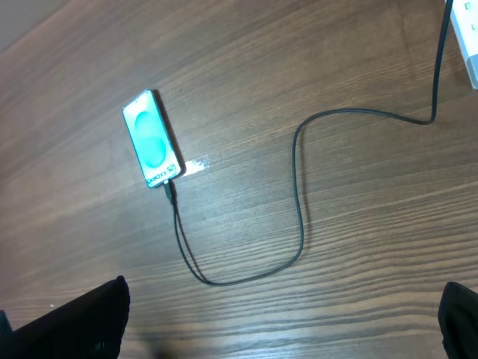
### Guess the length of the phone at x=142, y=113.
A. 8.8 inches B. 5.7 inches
B

